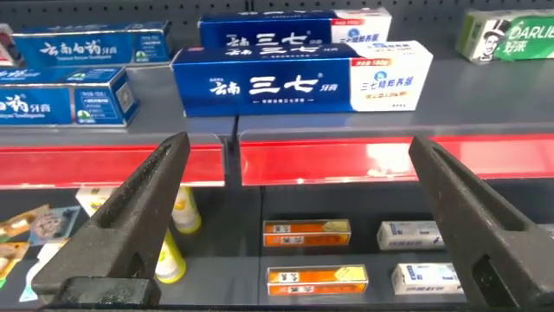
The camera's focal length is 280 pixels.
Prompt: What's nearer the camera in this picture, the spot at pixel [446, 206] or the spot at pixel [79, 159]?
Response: spot at pixel [446, 206]

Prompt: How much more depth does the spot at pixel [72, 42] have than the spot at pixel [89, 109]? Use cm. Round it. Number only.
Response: 10

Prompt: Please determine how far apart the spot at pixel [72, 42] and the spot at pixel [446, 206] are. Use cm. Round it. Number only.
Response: 46

